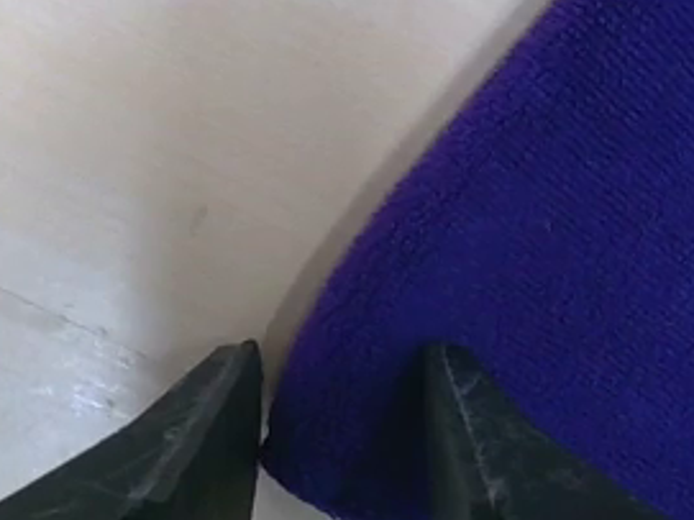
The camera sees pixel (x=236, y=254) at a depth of 148 mm.
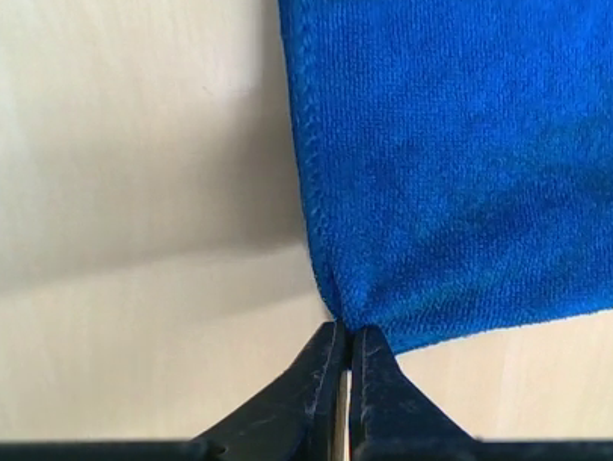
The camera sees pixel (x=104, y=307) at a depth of 175 mm.
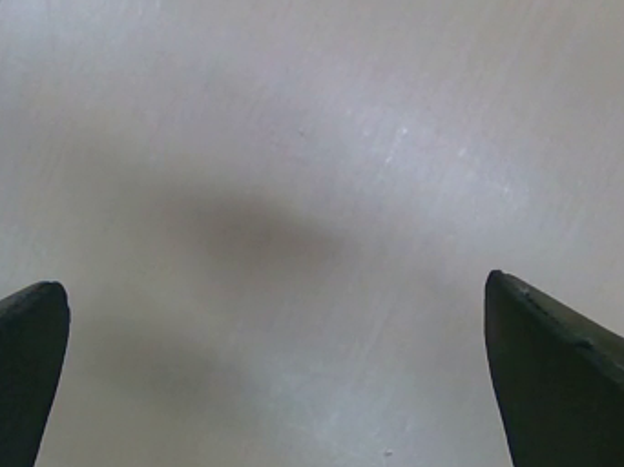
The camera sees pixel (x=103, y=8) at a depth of 192 mm.
